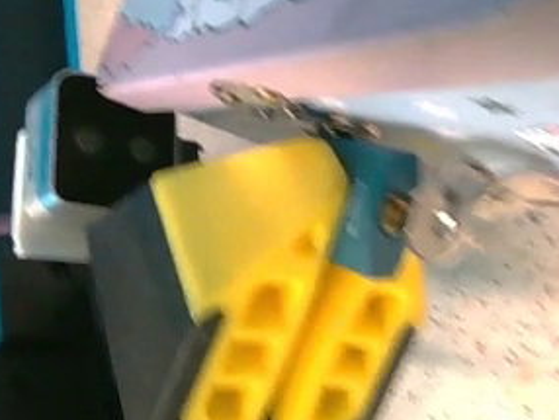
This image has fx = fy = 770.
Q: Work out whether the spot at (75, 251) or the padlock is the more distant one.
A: The spot at (75, 251).
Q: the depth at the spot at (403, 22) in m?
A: 0.10 m.
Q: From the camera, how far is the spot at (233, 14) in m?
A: 0.15 m.
